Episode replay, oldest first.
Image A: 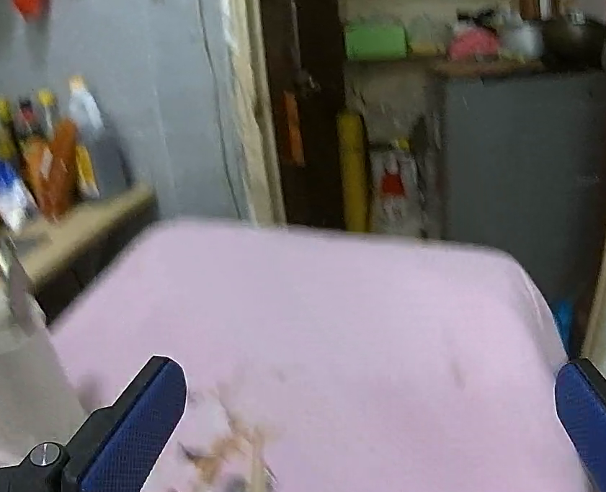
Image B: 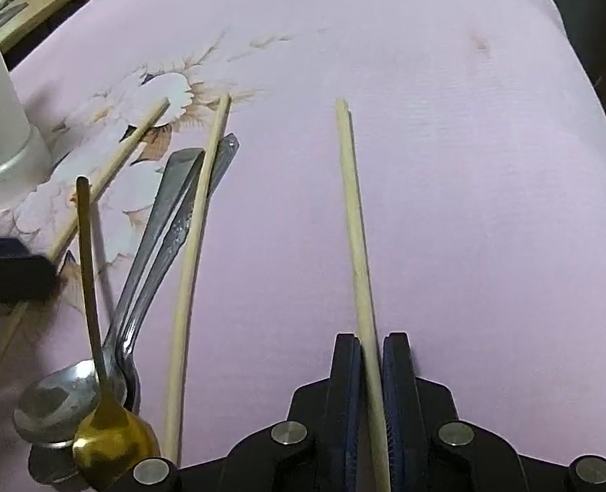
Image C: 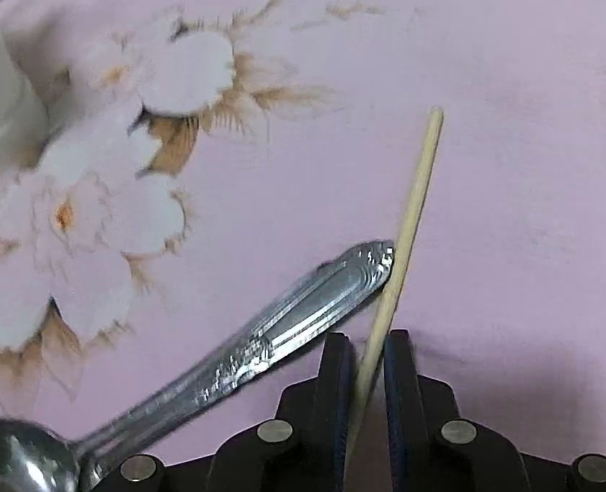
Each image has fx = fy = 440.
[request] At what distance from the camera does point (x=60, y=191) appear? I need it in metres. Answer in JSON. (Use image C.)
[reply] {"value_m": 0.16}
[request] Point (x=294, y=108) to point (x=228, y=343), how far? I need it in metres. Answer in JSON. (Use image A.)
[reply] {"value_m": 1.18}
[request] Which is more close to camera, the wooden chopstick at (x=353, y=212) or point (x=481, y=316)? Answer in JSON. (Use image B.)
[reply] {"value": "point (x=481, y=316)"}
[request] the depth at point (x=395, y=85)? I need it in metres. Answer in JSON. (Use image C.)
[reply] {"value_m": 0.17}
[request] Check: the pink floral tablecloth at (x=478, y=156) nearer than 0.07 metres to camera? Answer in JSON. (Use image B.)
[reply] {"value": false}
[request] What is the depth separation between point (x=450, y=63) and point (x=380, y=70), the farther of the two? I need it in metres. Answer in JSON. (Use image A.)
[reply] {"value_m": 0.74}
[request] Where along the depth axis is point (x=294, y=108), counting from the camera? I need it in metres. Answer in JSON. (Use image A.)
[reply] {"value_m": 1.43}
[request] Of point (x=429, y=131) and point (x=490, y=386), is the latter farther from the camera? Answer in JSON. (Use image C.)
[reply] {"value": false}
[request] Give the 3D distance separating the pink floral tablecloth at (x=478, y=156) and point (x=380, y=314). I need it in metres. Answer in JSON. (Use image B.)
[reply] {"value_m": 0.08}
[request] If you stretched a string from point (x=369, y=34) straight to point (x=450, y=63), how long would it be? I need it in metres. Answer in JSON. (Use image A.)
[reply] {"value_m": 0.68}
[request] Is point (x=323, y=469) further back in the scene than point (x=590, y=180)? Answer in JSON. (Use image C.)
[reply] {"value": false}
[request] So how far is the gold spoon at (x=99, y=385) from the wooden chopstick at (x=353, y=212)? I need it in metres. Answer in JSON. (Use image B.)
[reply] {"value_m": 0.11}
